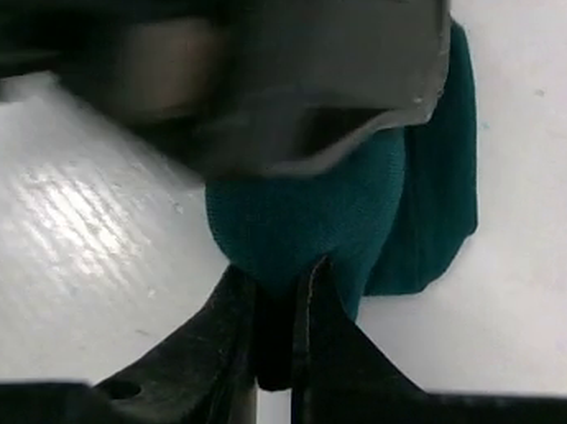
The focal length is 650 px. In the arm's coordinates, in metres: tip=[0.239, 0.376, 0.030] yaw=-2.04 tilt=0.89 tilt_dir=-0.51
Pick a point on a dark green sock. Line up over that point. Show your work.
Dark green sock: at (271, 234)
Going straight down, the gripper lands at: (282, 262)
Gap right in the picture ~ -0.002 m
Gap up in the picture ~ 0.009 m
Picture right, in the arm's axes = (cos(yaw), sin(yaw)) = (cos(-2.04), sin(-2.04)) = (-0.452, -0.892)
Picture up, in the arm's axes = (-sin(yaw), cos(yaw)) = (0.892, -0.452)
Move = gap right * picture right + gap up * picture up = -0.002 * (-0.452, -0.892) + 0.009 * (0.892, -0.452) = (0.009, -0.002) m
Target = tip + move = (0.239, 0.376) + (0.009, -0.002) = (0.248, 0.374) m
Distance to move = sqrt(0.009**2 + (-0.002)**2) = 0.009 m
Already lined up (within 0.02 m)? 0.009 < 0.02, so yes
